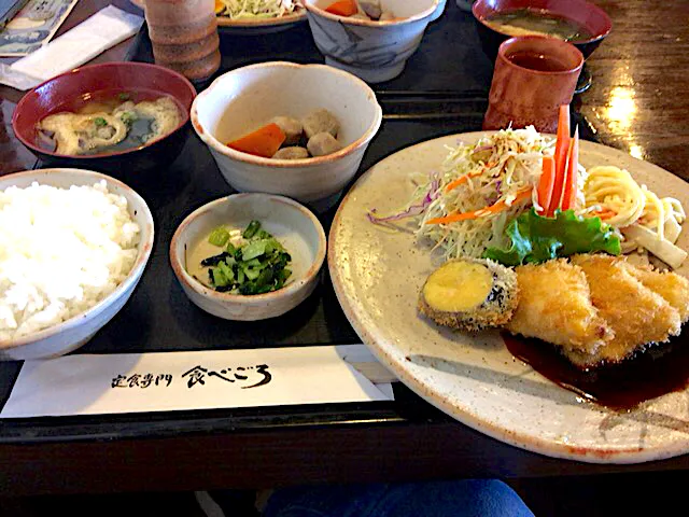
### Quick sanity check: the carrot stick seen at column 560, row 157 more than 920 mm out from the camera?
no

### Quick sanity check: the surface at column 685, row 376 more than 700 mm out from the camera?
no

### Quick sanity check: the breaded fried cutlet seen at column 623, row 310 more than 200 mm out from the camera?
yes

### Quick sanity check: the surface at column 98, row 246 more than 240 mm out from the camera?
yes

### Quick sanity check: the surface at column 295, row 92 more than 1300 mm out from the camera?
no

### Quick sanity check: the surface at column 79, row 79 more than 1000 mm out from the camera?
no

